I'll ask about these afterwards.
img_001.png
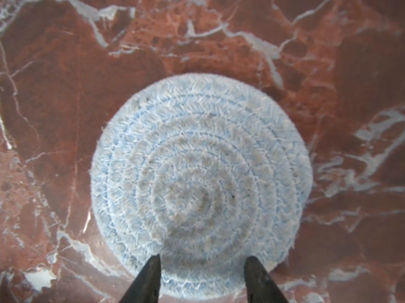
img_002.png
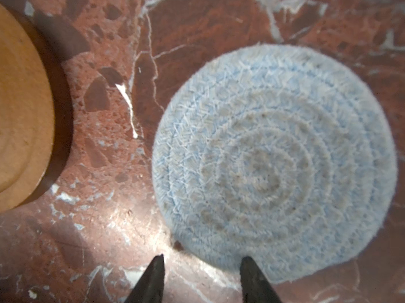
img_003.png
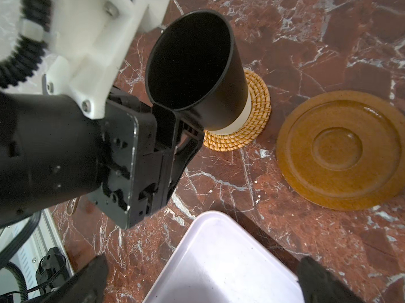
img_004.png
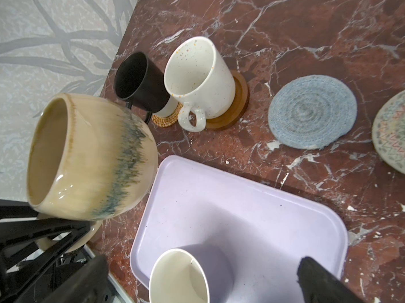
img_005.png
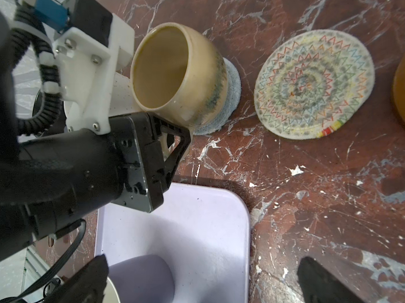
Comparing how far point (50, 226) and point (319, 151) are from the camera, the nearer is point (50, 226).
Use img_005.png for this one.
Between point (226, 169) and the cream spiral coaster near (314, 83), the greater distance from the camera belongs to point (226, 169).
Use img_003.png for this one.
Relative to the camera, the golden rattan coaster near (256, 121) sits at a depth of 23.4 centimeters.
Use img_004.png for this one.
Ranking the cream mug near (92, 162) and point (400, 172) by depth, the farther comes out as point (400, 172).
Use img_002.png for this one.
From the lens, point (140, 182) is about 10.4 centimeters away.
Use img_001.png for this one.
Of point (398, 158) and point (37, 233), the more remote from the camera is point (37, 233).
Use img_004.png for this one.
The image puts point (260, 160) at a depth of 30.2 centimeters.
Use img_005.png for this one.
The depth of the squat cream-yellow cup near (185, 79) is 17.6 centimeters.
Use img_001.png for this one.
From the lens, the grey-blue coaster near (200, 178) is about 9.3 centimeters away.
